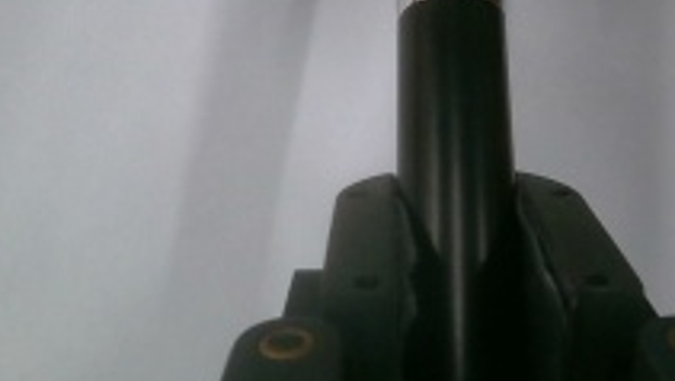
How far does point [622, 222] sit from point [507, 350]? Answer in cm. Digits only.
9
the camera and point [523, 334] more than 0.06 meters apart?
yes
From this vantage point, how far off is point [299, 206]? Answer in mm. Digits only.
157
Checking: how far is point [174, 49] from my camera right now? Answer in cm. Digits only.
16
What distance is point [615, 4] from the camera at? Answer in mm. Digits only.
176
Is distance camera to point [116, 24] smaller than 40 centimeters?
yes
